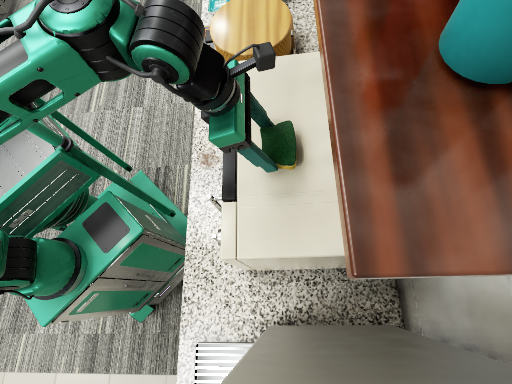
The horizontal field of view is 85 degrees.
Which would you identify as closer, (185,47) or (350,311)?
(185,47)

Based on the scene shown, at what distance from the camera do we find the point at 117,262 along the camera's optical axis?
0.898 metres

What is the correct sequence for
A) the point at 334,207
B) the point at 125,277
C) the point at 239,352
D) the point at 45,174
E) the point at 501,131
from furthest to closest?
the point at 125,277 > the point at 45,174 > the point at 239,352 > the point at 334,207 > the point at 501,131

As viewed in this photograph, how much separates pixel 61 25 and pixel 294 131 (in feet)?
1.232

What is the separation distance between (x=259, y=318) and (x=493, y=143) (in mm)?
657

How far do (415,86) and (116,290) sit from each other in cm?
111.6

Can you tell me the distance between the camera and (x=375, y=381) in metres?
0.240

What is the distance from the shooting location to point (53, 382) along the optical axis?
1495mm

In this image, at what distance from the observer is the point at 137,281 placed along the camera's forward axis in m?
1.099

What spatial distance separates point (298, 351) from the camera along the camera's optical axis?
36.9cm

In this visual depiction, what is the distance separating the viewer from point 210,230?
0.808 meters

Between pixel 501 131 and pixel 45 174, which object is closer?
pixel 501 131

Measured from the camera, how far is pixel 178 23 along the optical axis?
287mm

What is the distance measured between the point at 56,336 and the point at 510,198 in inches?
81.39

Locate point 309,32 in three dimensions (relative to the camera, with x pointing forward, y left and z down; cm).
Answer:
(101.0, -19.3, -57.6)

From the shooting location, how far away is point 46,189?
0.796 metres

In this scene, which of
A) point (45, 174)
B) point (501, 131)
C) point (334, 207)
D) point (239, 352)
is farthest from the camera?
point (45, 174)

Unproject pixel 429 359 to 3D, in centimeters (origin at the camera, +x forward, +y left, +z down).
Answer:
(31.4, -19.5, 18.8)

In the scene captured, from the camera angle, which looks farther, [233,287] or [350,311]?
[233,287]

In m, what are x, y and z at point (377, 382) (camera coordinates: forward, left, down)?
(0.238, -0.103, 0.162)

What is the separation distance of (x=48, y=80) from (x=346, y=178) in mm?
327

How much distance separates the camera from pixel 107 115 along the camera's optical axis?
2.072 meters

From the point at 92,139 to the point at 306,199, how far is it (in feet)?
3.861
